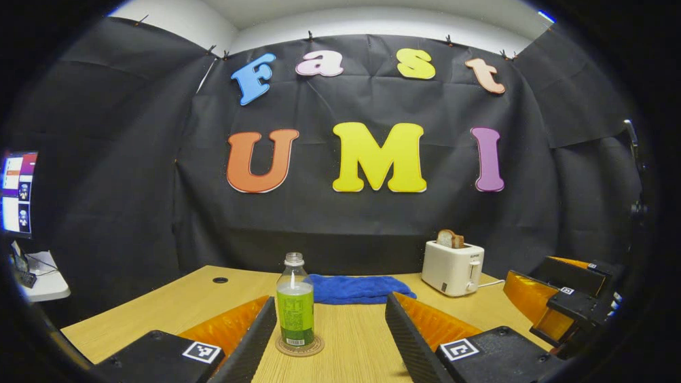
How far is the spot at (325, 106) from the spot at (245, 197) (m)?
0.514
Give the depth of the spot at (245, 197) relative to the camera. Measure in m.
0.756
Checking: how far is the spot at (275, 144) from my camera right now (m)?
0.803
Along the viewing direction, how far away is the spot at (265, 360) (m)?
0.228
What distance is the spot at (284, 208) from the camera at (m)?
0.745
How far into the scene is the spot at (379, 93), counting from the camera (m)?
0.818
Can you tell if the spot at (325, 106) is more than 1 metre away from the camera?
No.
